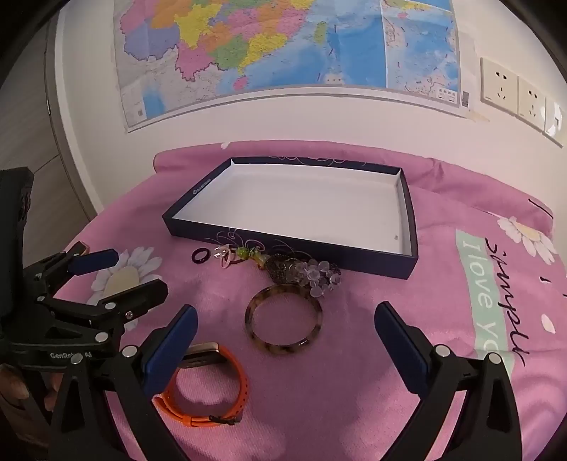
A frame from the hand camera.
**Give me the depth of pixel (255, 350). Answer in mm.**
151 millimeters

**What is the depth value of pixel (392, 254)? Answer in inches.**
6.6 inches

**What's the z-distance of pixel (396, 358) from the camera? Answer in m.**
0.079 meters

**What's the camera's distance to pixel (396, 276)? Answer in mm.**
182 millimeters

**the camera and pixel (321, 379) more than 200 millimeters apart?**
no

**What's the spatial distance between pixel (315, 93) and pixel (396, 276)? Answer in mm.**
330 millimeters

